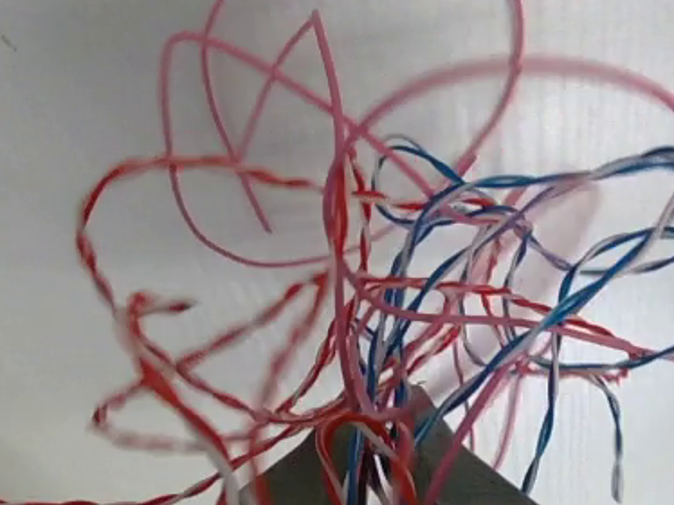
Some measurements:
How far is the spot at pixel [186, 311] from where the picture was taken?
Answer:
18.3 centimetres.
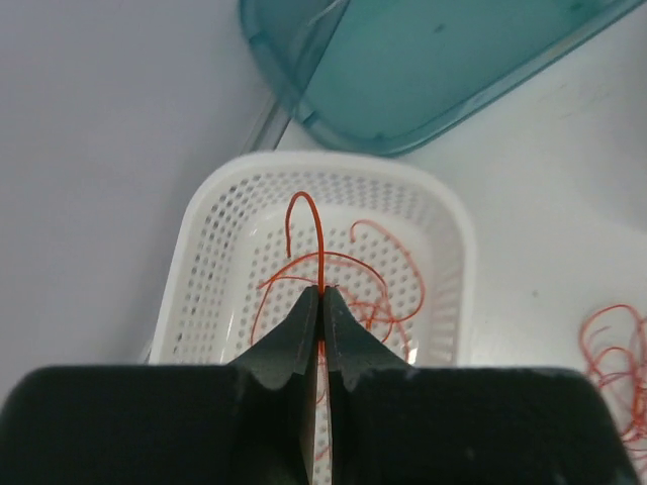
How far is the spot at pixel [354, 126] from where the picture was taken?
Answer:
42.7 centimetres.
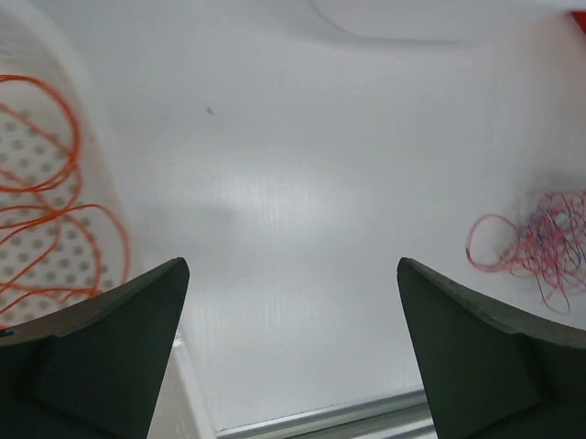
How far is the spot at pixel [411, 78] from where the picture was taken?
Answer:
33.4 centimetres.
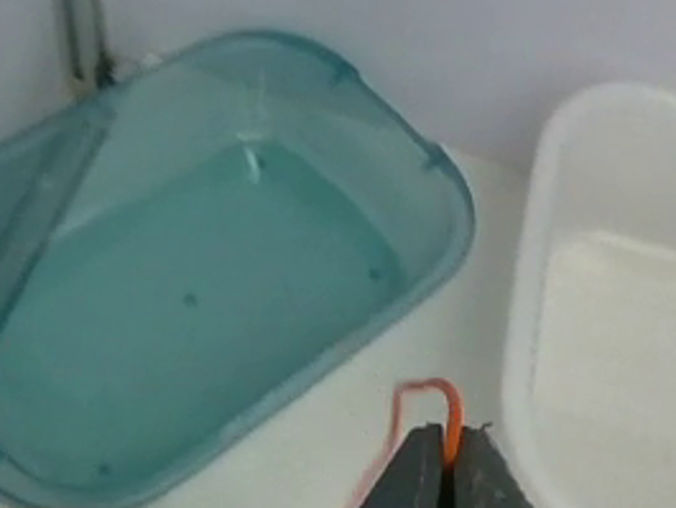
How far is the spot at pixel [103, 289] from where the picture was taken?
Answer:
72.8 centimetres.
